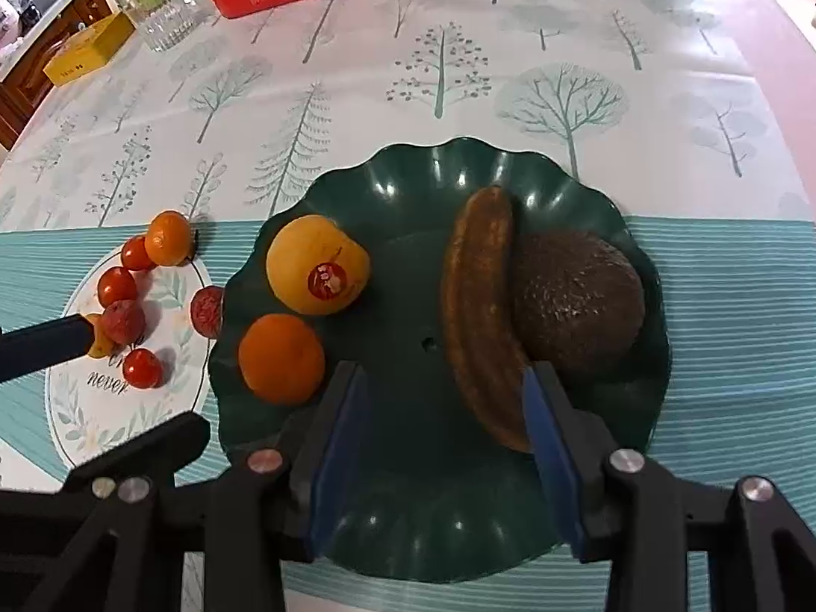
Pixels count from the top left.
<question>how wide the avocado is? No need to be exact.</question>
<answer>Probably around 59 millimeters.</answer>
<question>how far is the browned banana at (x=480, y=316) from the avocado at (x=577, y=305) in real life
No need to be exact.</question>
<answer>approx 45 millimeters</answer>
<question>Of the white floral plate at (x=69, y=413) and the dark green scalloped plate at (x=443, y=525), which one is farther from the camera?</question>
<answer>My answer is the white floral plate.</answer>
